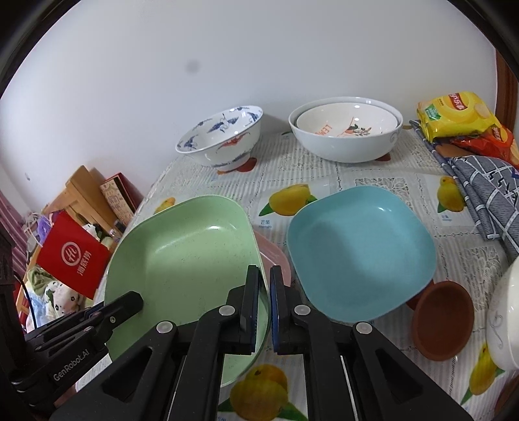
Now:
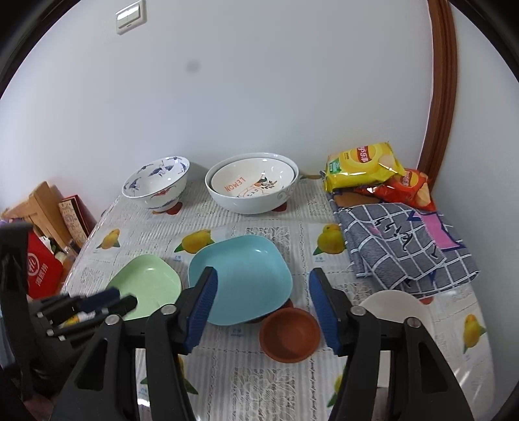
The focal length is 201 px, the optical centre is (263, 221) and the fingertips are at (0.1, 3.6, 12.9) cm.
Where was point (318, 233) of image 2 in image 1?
[436, 186]
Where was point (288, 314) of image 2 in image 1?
[442, 291]
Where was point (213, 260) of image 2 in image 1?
[322, 223]
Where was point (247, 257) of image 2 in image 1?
[367, 217]
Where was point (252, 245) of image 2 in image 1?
[371, 201]
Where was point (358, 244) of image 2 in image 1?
[487, 199]
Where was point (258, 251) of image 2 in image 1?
[380, 208]
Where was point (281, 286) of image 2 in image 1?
[422, 253]
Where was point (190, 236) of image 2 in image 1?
[280, 194]
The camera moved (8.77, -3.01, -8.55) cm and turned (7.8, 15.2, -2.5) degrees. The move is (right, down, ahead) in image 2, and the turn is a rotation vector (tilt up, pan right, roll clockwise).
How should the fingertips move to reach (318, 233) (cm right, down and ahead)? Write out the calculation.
Match in image 1: (436, 186)
Lens distortion: too large to triangulate
Depth by eye ≈ 35.0 cm
Right of the camera ≈ 9.9 cm
Down from the camera ≈ 2.2 cm
Offset = (right, down, depth) - fingertips = (9.9, 2.2, 35.0) - (0.1, 3.6, 12.9) = (9.8, -1.4, 22.1) cm
Is that point where the fingertips would close? no
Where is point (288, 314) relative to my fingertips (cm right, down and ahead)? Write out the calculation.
Match in image 1: (442, 291)
Lens distortion: too large to triangulate
Depth by eye ≈ 22.8 cm
Right of the camera ≈ 3.1 cm
Down from the camera ≈ 11.6 cm
Offset = (right, down, depth) - fingertips = (3.1, 11.6, 22.8) - (0.1, 3.6, 12.9) = (3.0, 8.0, 9.9) cm
Is that point where the fingertips would close? no
